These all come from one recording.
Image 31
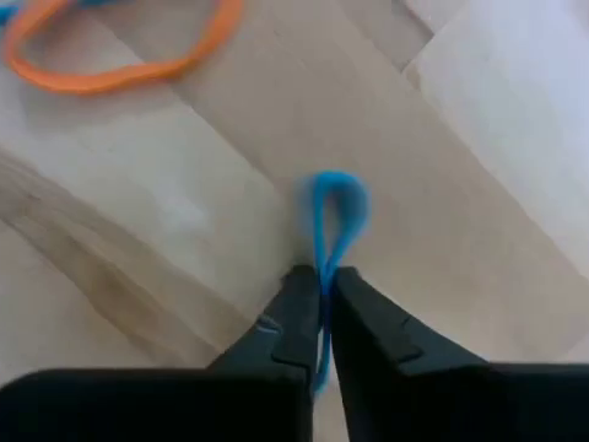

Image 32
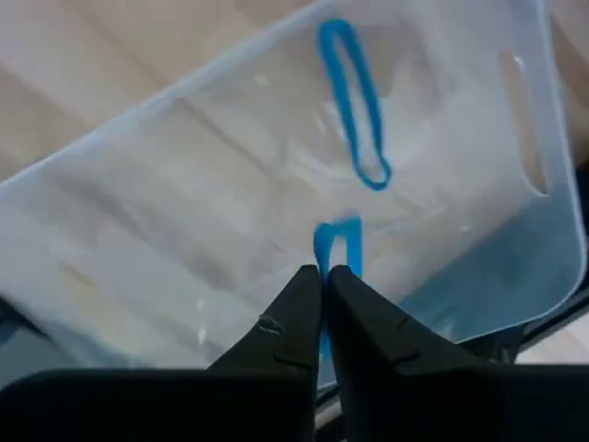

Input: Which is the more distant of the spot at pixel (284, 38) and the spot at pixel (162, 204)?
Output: The spot at pixel (162, 204)
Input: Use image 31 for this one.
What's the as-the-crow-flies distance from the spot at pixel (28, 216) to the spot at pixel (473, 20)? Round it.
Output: 13 cm
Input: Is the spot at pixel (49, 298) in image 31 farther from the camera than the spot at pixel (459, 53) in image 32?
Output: No
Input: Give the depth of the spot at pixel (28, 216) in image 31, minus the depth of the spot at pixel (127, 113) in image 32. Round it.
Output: -10 cm
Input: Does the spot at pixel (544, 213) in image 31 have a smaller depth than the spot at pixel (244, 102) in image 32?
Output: Yes
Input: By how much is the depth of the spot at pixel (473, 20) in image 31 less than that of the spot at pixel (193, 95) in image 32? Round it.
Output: 9 cm
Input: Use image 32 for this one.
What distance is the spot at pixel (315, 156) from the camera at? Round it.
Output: 21 cm
